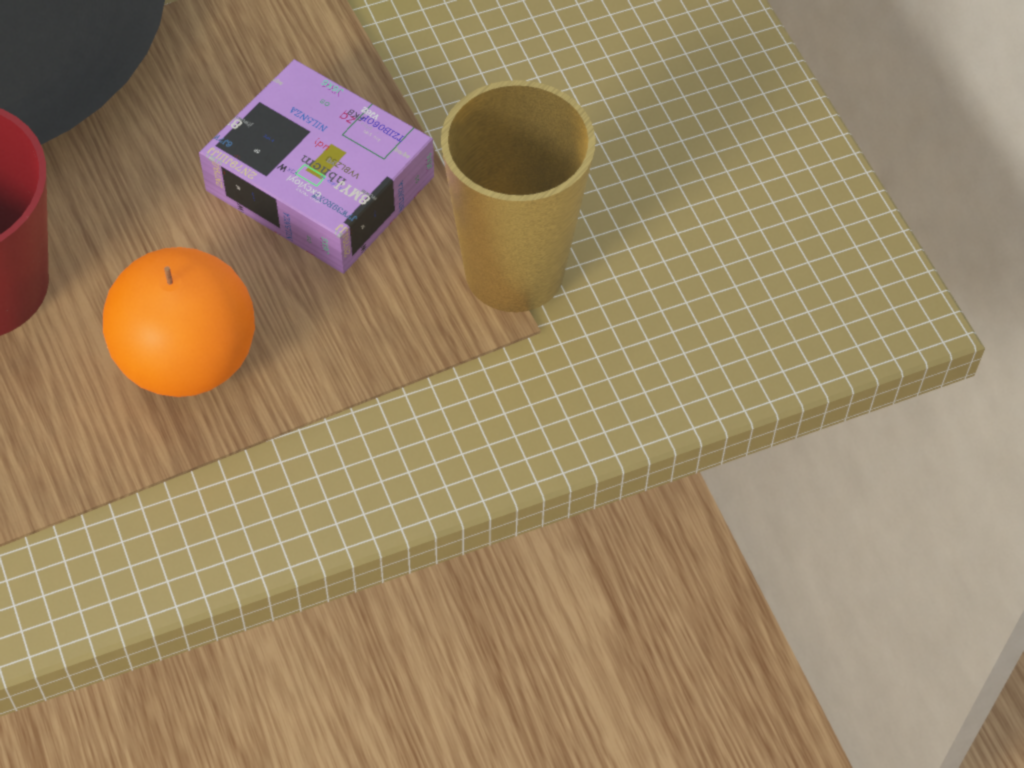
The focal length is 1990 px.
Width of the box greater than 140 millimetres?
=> no
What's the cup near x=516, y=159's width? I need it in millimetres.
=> about 60 millimetres
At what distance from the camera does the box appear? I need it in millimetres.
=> about 925 millimetres
